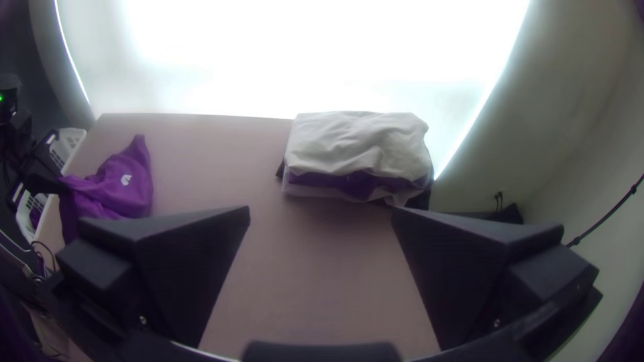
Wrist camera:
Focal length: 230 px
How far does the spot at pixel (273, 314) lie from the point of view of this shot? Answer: 0.323 m
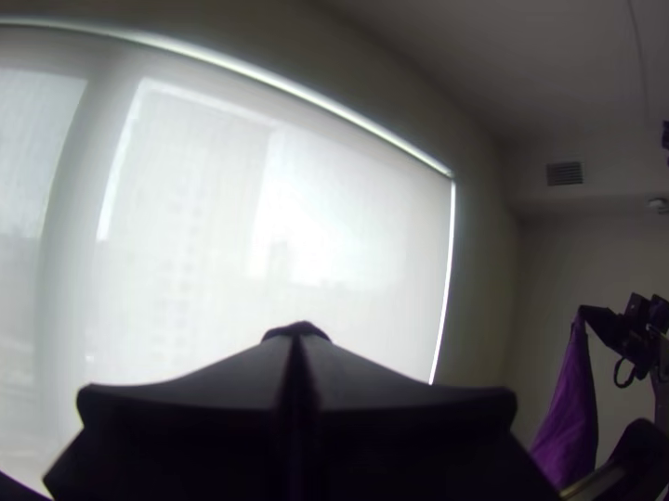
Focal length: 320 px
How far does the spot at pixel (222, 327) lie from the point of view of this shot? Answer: 0.733 m
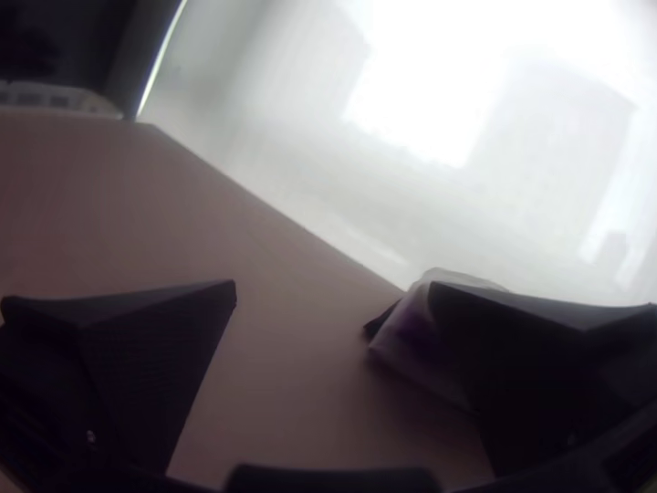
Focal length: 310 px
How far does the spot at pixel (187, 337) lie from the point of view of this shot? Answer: 0.077 m
